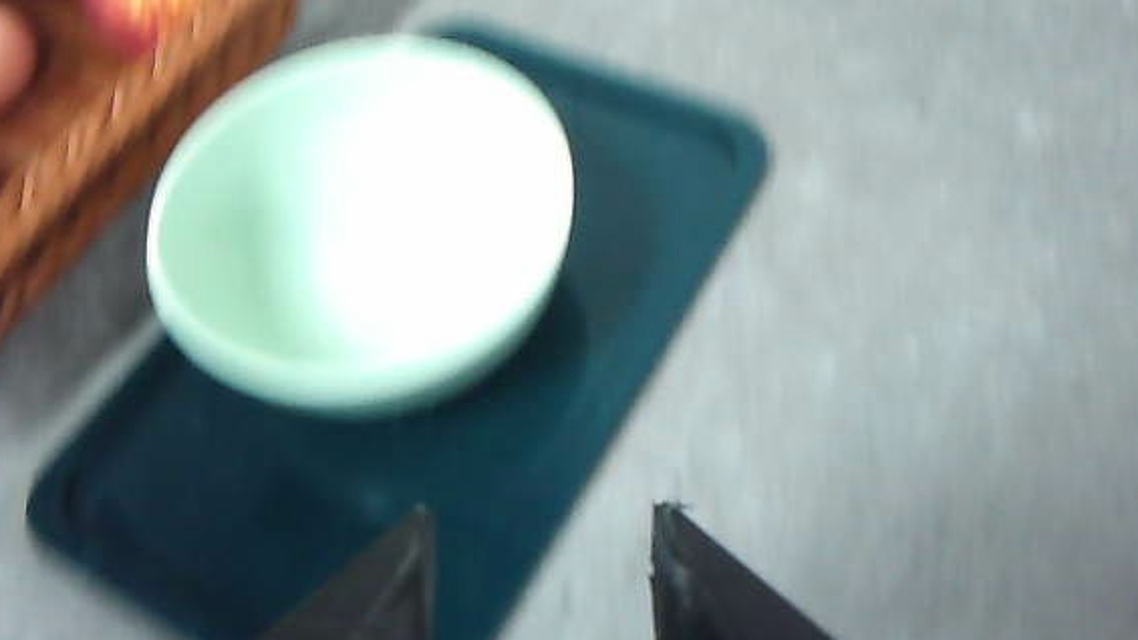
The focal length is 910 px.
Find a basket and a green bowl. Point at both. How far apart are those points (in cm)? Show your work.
Basket: at (99, 121), depth ~ 30.9 cm
Green bowl: at (357, 236), depth ~ 33.0 cm
Offset in the image plane ~ 9.0 cm
Depth offset = 33.0 - 30.9 = 2.1 cm
Distance = sqrt(offset in the image plane**2 + depth offset**2) = sqrt(9.0**2 + 2.1**2) = 9.2 cm
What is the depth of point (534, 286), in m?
0.263
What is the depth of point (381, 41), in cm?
40.2
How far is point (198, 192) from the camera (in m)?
0.292
